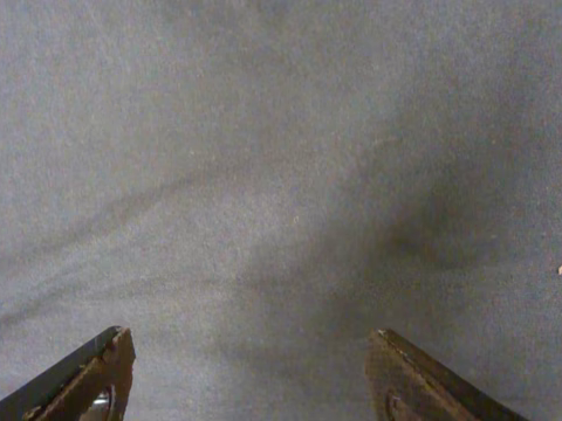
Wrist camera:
Which of the point at (509, 76) and the point at (13, 56) is at the greater distance from the camera? Reply in plain English.
Between the point at (509, 76) and the point at (13, 56), the object deeper in the scene is the point at (13, 56).

How far from the point at (72, 193) is the point at (46, 183)? Reply in plain English.
A string stretched from the point at (46, 183) to the point at (72, 193) would measure 1.8 cm.

distance camera the point at (331, 103)
Reply in plain English.
The picture puts the point at (331, 103) at a depth of 16.0 cm.

Figure out whether the point at (388, 178) or the point at (46, 183) is nearer the camera. Reply in plain English.
Of the point at (46, 183) and the point at (388, 178), the shallower in depth is the point at (388, 178).

